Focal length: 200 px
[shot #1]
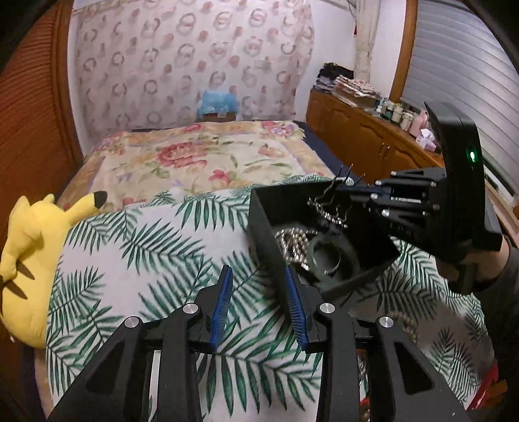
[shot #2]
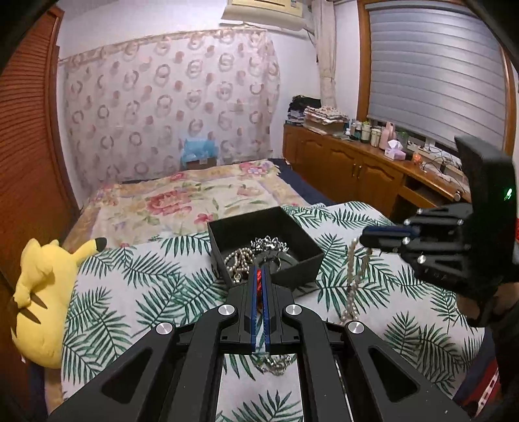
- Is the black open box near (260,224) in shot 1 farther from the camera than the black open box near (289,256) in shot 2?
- No
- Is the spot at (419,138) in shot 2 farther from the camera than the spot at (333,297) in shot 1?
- Yes
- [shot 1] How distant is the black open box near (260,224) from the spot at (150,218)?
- Roughly 15.0 cm
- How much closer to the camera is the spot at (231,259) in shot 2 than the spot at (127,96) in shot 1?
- 96.0 cm
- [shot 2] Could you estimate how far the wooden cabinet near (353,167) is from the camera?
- Roughly 138.9 cm
